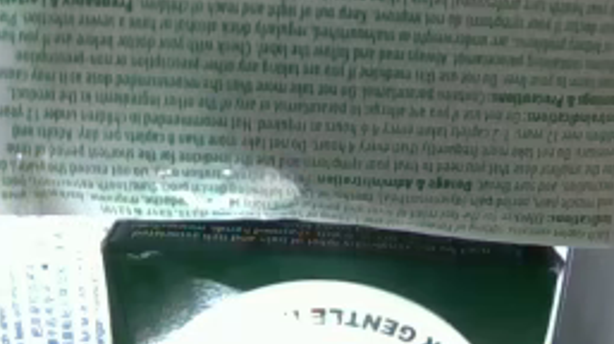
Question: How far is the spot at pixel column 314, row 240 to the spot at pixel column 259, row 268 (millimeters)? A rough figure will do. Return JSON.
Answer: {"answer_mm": 9}

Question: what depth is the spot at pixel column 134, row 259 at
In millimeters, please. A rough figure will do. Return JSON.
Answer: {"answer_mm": 106}

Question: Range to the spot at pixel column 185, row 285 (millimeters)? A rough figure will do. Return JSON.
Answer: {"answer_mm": 107}

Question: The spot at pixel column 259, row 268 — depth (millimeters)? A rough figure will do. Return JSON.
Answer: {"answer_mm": 107}

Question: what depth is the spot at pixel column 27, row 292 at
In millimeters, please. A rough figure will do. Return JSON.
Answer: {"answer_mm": 109}

